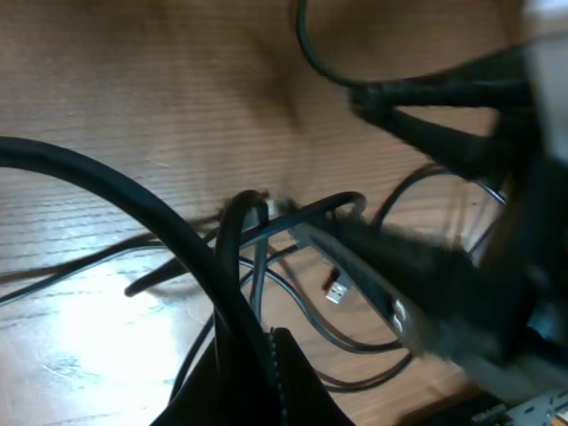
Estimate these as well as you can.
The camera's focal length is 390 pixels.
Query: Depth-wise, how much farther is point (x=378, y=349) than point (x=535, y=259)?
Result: Around 221 mm, I think.
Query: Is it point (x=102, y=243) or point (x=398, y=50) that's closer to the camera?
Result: It's point (x=102, y=243).
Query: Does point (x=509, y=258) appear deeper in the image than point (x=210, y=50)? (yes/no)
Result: No
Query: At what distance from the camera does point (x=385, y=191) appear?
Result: Depth: 280 mm.
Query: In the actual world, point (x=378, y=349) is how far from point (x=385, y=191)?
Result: Approximately 141 mm.
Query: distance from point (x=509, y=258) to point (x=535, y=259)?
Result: Looks like 6 mm.
